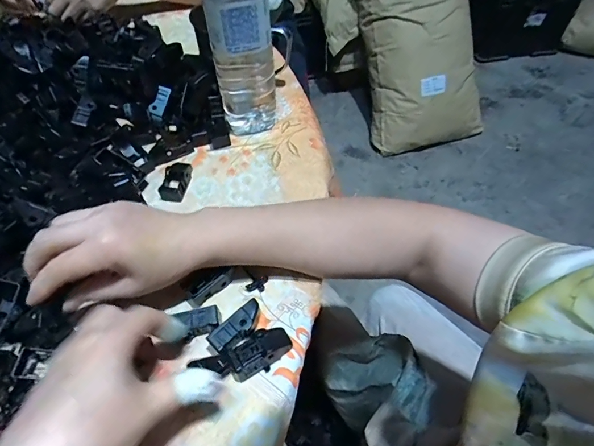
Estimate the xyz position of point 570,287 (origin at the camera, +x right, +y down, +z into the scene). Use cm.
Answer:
(17.2, 4.0, 24.0)

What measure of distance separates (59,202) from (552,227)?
5.260 feet

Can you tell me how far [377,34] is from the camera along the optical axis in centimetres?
147.8

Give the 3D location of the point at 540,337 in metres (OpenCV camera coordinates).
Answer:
(0.156, 0.073, 0.244)

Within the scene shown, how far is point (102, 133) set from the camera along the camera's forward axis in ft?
1.433

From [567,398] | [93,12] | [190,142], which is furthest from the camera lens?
[93,12]

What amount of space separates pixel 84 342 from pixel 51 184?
9.09 inches

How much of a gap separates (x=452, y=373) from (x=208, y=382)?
1.380 feet

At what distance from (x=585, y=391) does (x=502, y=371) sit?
5.6 cm

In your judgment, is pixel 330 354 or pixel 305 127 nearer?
pixel 305 127

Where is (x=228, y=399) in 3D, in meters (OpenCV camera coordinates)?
(-0.052, 0.134, 0.292)

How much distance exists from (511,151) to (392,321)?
1327 mm

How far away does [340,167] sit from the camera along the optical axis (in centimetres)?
151.6

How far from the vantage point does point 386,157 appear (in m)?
1.569

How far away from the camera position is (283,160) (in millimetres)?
432

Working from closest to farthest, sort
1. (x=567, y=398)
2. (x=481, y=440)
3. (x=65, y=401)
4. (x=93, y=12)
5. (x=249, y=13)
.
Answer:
1. (x=65, y=401)
2. (x=567, y=398)
3. (x=481, y=440)
4. (x=249, y=13)
5. (x=93, y=12)

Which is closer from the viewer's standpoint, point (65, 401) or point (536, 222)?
point (65, 401)

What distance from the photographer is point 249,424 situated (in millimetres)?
280

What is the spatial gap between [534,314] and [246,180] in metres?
0.287

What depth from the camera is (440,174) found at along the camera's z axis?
152.1 centimetres

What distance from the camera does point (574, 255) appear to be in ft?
0.850

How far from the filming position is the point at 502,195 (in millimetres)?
1413

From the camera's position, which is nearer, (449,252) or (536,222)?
(449,252)
